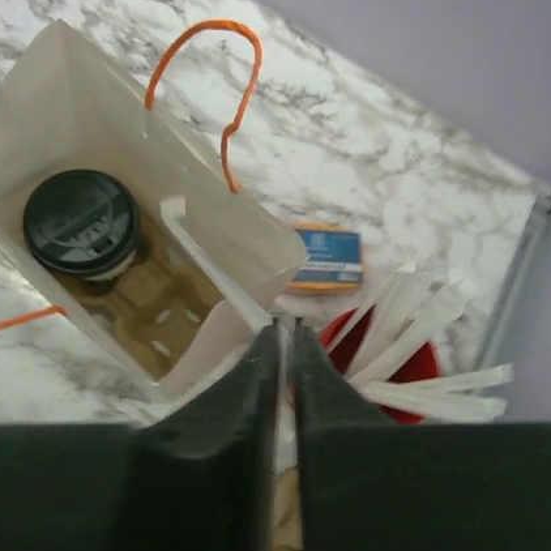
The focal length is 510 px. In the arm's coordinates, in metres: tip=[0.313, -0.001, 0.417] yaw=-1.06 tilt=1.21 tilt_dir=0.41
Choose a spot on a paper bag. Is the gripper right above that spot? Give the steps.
Paper bag: pixel (65, 110)
Going straight down, the gripper lands at: (203, 413)
Offset right in the picture ≈ -0.118 m
Offset up in the picture ≈ 0.192 m
Picture right, in the arm's axes = (cos(yaw), sin(yaw)) = (cos(-1.06), sin(-1.06)) = (0.489, -0.872)
Picture up, in the arm's axes = (-sin(yaw), cos(yaw)) = (0.872, 0.489)
Move = offset right * picture right + offset up * picture up = -0.118 * (0.489, -0.872) + 0.192 * (0.872, 0.489) = (0.110, 0.197) m
Goal = tip + move = (0.313, -0.001) + (0.110, 0.197) = (0.423, 0.196) m
Distance to move = sqrt(0.110^2 + 0.197^2) = 0.226 m
Lined up (within 0.02 m)? 0.226 >= 0.02, so no
